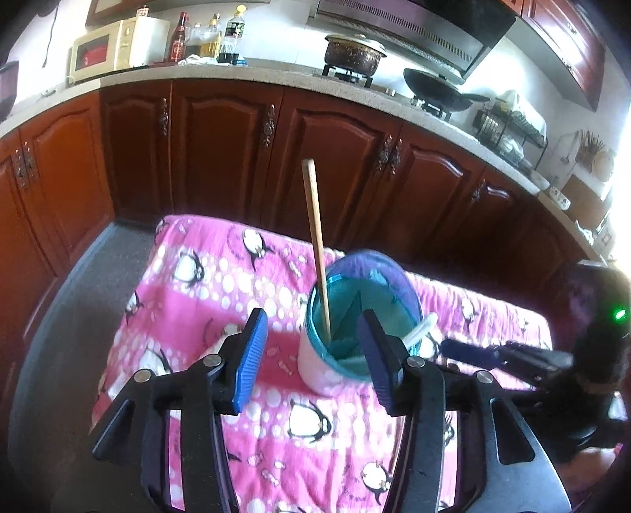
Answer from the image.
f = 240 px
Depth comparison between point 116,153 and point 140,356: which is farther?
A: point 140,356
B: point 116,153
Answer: B: point 116,153
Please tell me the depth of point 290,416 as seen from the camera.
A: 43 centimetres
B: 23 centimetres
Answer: B: 23 centimetres
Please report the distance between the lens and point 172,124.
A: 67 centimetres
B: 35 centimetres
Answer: A: 67 centimetres
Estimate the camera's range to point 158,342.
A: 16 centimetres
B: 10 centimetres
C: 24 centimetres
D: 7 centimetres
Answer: C: 24 centimetres
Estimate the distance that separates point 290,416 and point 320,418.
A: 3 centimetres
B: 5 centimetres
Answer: A: 3 centimetres
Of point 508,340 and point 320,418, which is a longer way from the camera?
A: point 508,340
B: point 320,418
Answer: A: point 508,340
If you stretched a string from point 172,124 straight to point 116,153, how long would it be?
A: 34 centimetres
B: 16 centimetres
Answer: A: 34 centimetres
